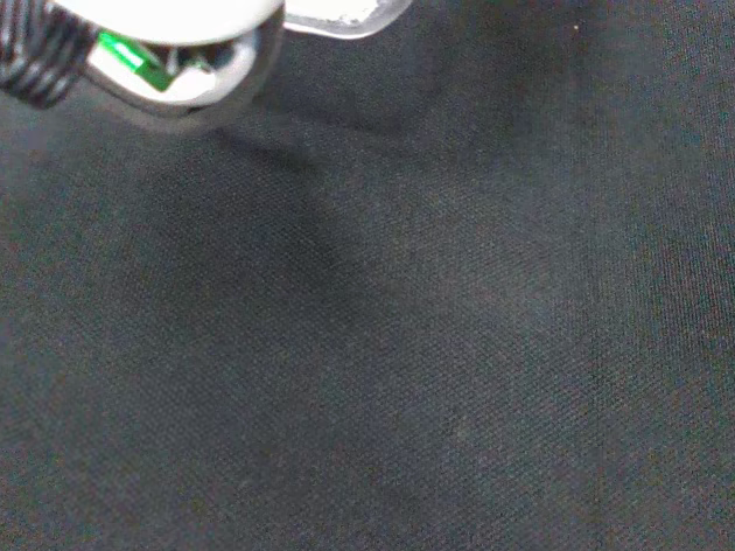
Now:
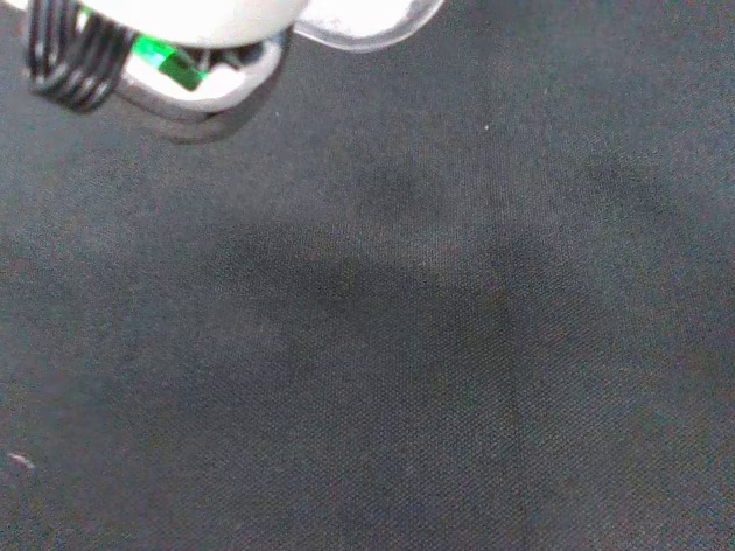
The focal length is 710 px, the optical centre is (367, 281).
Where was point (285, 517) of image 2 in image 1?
[306, 479]
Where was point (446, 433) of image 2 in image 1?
[510, 395]
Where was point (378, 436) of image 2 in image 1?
[426, 389]
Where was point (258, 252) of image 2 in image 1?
[290, 144]
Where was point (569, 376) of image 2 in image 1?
[662, 341]
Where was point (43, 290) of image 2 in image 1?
[13, 157]
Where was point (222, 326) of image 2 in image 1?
[239, 231]
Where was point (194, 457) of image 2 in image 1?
[195, 391]
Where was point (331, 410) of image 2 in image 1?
[371, 351]
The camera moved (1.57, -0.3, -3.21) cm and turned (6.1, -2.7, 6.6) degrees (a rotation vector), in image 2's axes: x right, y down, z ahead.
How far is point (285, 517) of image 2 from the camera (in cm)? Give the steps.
Same point in image 1: (306, 479)
Lens distortion: small
With the camera's turn undone = (306, 479) rotated by (-6.1, 2.7, -6.6) degrees = (366, 567)
Shift in x = 366 - 285 = 81 px
Pixels from centre = 366 - 367 = -1 px
Depth = (focal length · move right - pixels from centre · move ahead) / shift = (710 · 1.57 - (-1) · (-3.21)) / 81 = (1114.7 - 3.21) / 81 = 1111.49 / 81 = 13.7 cm
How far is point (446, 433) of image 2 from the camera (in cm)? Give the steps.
Same point in image 1: (510, 395)
Lens distortion: small
With the camera's turn undone = (510, 395) rotated by (-6.1, 2.7, -6.6) degrees = (566, 456)
Shift in x = 566 - 446 = 120 px
Pixels from centre = 566 - 367 = 199 px
Depth = (focal length · move right - pixels from centre · move ahead) / shift = (710 · 1.57 - 199 · (-3.21)) / 120 = (1114.7 - (-638.79)) / 120 = 1753.49 / 120 = 14.6 cm
